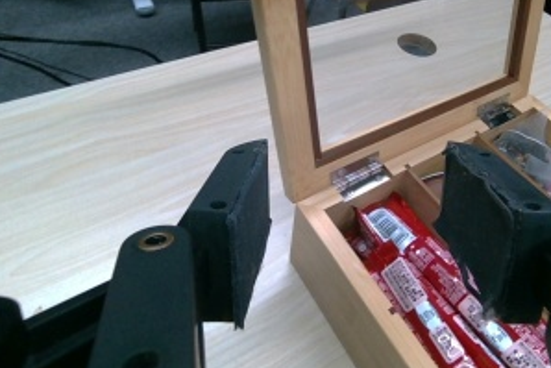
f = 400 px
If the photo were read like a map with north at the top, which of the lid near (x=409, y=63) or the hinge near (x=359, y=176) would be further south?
The hinge.
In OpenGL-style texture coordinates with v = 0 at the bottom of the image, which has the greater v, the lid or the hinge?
The lid.
